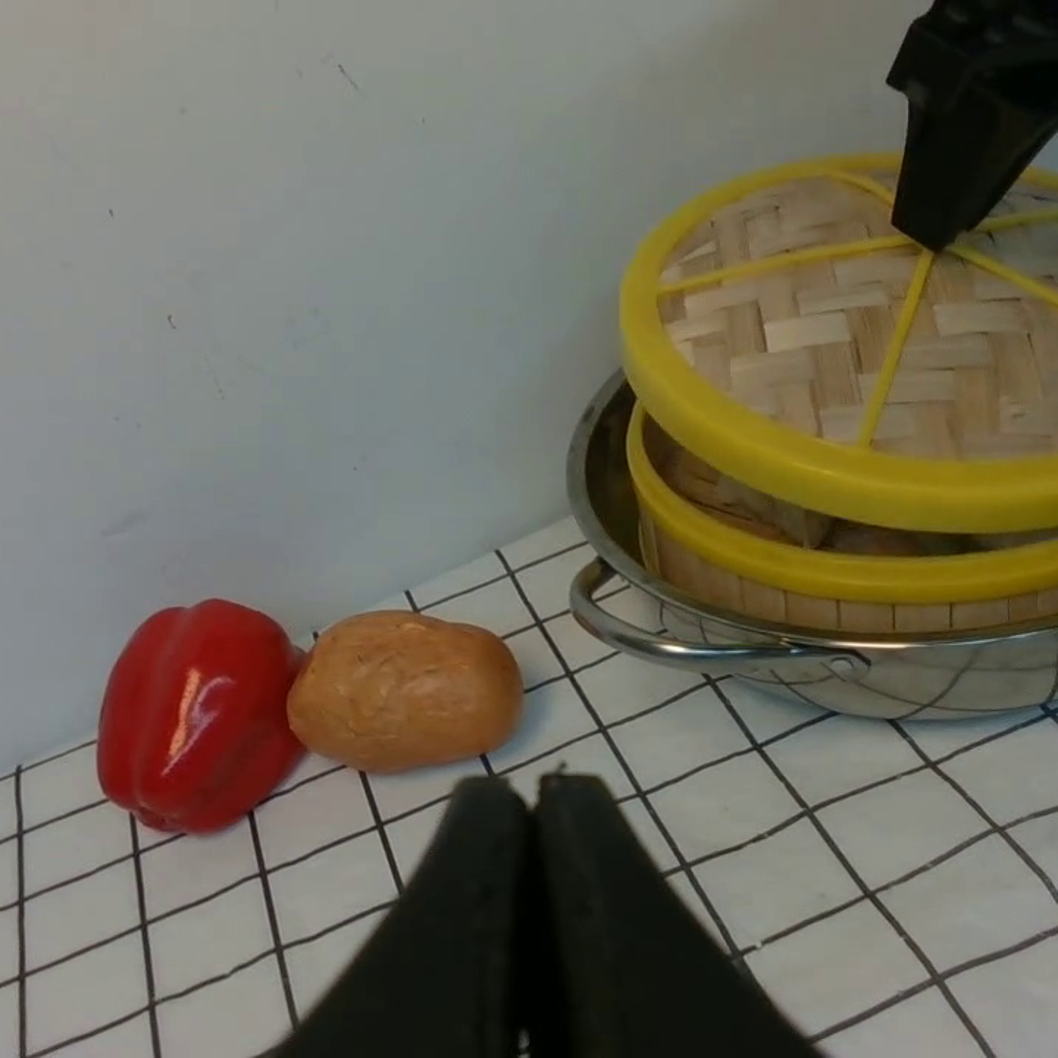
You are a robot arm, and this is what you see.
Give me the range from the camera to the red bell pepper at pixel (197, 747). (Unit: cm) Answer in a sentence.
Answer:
The camera is separated from the red bell pepper at pixel (197, 747) by 51 cm.
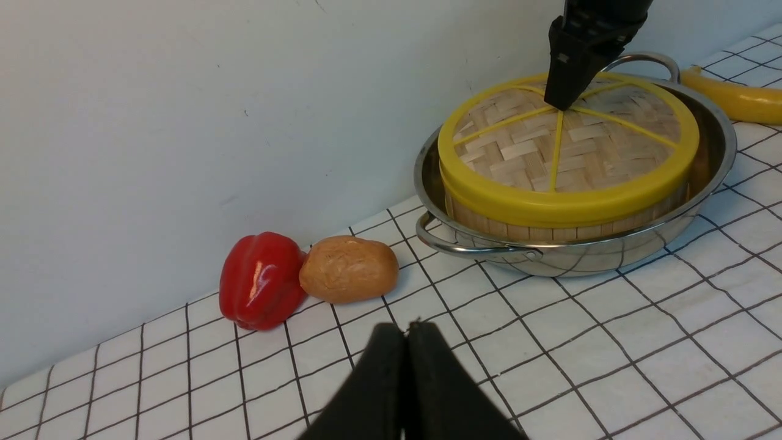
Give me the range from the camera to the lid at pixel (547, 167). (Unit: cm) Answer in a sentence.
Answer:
The camera is separated from the lid at pixel (547, 167) by 46 cm.
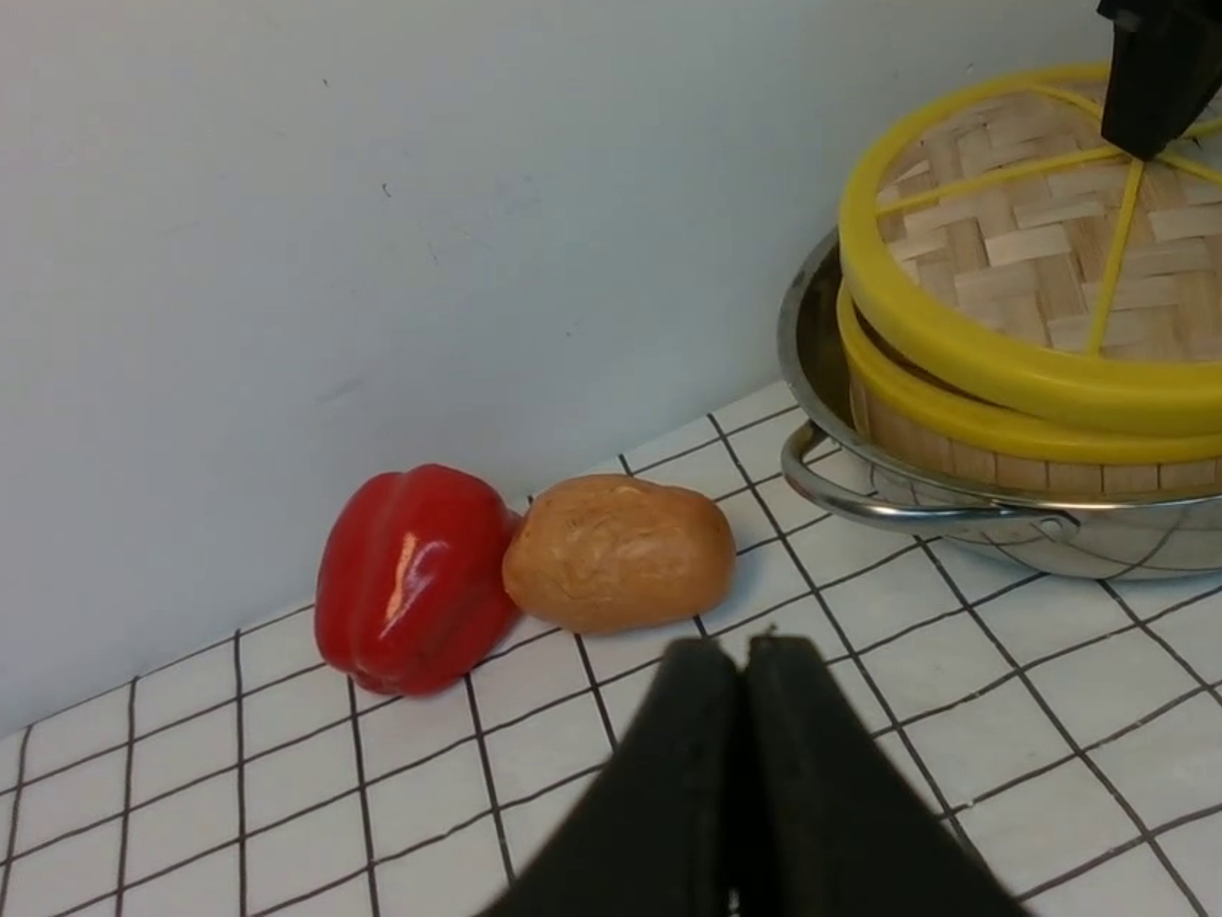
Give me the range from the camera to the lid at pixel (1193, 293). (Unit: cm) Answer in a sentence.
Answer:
The camera is separated from the lid at pixel (1193, 293) by 47 cm.
